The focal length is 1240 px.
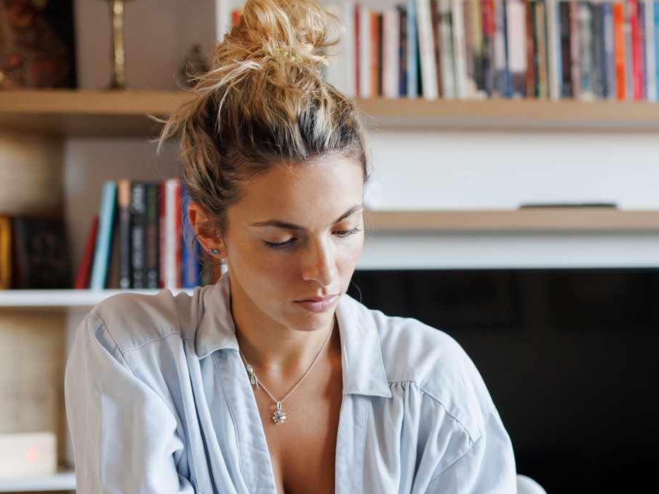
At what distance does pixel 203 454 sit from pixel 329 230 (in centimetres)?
29

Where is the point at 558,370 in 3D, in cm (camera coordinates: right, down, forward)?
(49, 26, 260)

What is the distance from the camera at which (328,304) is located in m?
1.40

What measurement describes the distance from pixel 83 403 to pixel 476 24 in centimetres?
152

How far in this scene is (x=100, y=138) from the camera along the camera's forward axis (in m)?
2.85

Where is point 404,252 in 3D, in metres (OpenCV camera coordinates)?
(0.16, 0.01, 2.72)

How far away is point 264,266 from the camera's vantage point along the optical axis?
1.43 metres

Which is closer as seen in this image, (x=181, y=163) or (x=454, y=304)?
(x=181, y=163)

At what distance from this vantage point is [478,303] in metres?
2.62

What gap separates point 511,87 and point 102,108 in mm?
829

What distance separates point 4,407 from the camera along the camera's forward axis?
2706 mm

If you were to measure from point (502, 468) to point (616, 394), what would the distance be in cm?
123

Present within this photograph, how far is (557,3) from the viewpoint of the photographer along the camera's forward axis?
104 inches

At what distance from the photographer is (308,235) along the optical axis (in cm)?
140

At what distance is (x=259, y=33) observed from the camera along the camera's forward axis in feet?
5.20

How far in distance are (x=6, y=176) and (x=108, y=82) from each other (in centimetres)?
30

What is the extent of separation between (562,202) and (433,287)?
0.35 m

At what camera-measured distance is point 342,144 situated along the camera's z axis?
1.46 metres

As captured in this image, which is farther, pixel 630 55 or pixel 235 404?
pixel 630 55

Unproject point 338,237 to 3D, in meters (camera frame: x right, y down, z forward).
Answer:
(0.01, -0.01, 1.43)
